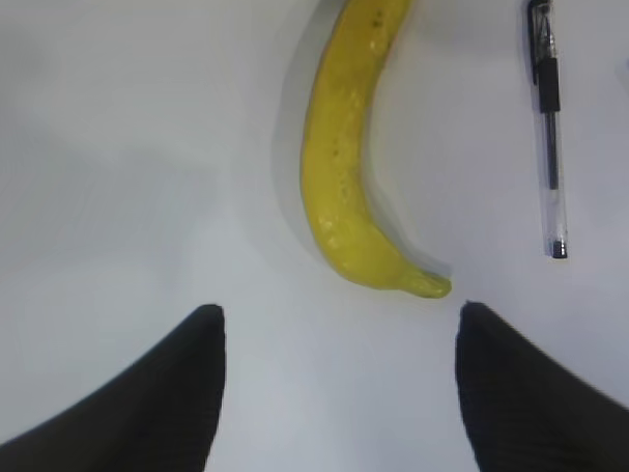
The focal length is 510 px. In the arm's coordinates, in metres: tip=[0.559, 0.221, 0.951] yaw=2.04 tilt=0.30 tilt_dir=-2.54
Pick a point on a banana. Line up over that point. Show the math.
Banana: at (355, 248)
Where the gripper would land: (348, 246)
Offset right in the image: about 0.003 m
Offset up in the image: about 0.000 m
Image right, in the arm's axes = (cos(yaw), sin(yaw)) = (cos(2.04), sin(2.04)) = (-0.452, 0.892)
Image up, in the arm's axes = (-sin(yaw), cos(yaw)) = (-0.892, -0.452)
Move = offset right * image right + offset up * image up = 0.003 * (-0.452, 0.892) + 0.000 * (-0.892, -0.452) = (-0.001, 0.003) m
Goal = tip + move = (0.559, 0.221) + (-0.001, 0.003) = (0.558, 0.224) m
Distance to move = sqrt((-0.001)^2 + 0.003^2) = 0.003 m
Lined up to begin with (within 0.02 m)? 0.003 < 0.02, so yes
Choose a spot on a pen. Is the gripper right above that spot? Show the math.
Pen: at (540, 9)
Where the gripper would land: (348, 246)
Offset right in the image: about 0.105 m
Offset up in the image: about 0.133 m
Image right, in the arm's axes = (cos(yaw), sin(yaw)) = (cos(2.04), sin(2.04)) = (-0.452, 0.892)
Image up, in the arm's axes = (-sin(yaw), cos(yaw)) = (-0.892, -0.452)
Move = offset right * image right + offset up * image up = 0.105 * (-0.452, 0.892) + 0.133 * (-0.892, -0.452) = (-0.166, 0.034) m
Goal = tip + move = (0.559, 0.221) + (-0.166, 0.034) = (0.393, 0.255) m
Distance to move = sqrt((-0.166)^2 + 0.034^2) = 0.169 m
Lined up (within 0.02 m)? 0.169 >= 0.02, so no
